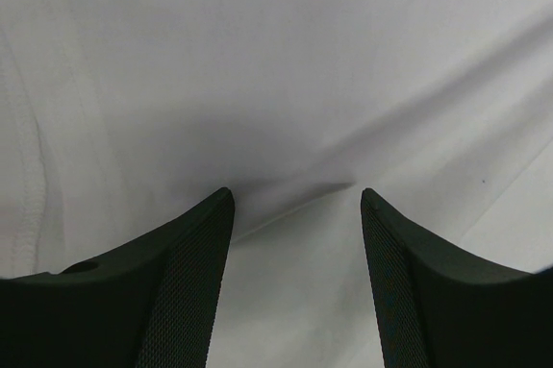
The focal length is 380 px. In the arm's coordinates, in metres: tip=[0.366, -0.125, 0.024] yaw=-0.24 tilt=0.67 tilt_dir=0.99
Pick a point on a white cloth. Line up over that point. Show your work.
White cloth: at (291, 61)
Going straight down, the gripper lands at: (288, 187)
Offset right in the image ~ 0.002 m
Offset up in the image ~ 0.052 m
Image right, in the arm's axes = (cos(yaw), sin(yaw)) = (cos(-0.24), sin(-0.24)) = (0.971, -0.238)
Image up, in the arm's axes = (-sin(yaw), cos(yaw)) = (0.238, 0.971)
Move = offset right * image right + offset up * image up = 0.002 * (0.971, -0.238) + 0.052 * (0.238, 0.971) = (0.014, 0.050) m
Goal = tip + move = (0.366, -0.125) + (0.014, 0.050) = (0.380, -0.075) m
Length of the move = sqrt(0.014**2 + 0.050**2) = 0.052 m
Already lined up (within 0.02 m)? 0.052 >= 0.02, so no
